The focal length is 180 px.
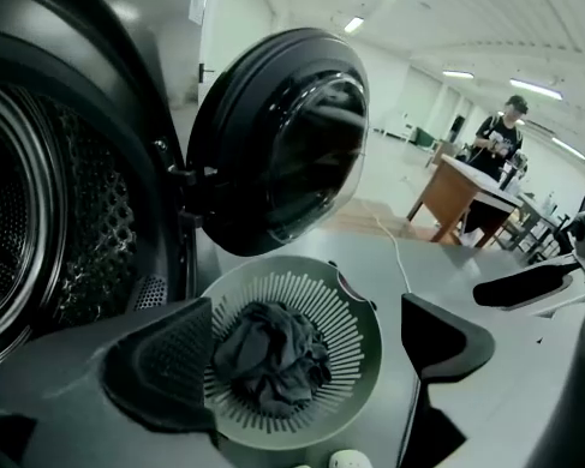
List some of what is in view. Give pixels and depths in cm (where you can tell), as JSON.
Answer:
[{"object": "garment", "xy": [270, 354], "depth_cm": 36.6}, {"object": "person", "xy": [499, 137]}]

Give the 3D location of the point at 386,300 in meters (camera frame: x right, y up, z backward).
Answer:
(0.363, -0.271, -0.654)

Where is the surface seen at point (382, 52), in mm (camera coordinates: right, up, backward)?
(2565, 5208, -3341)

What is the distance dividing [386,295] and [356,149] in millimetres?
576

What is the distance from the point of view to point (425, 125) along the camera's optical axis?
4531 mm

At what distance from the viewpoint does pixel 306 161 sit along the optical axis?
0.294 meters

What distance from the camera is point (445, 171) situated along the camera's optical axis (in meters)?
0.910

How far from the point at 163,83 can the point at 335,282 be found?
441mm

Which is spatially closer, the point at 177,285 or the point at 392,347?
the point at 177,285

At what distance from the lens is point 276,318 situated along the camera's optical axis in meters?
0.419

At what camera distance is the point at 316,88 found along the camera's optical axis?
7.58 inches

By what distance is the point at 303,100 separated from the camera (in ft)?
0.624

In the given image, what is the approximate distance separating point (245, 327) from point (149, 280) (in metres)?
0.248

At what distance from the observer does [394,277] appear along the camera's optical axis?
740 mm

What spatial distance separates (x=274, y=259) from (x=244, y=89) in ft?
1.030

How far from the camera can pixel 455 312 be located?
63.5cm

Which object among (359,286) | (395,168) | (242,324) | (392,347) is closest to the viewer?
(242,324)

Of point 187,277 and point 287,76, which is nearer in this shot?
point 287,76
